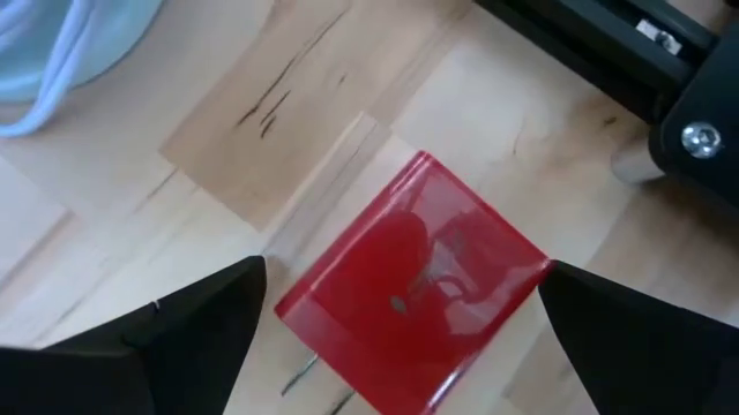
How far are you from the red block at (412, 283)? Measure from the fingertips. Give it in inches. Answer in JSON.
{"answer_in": 0.6}

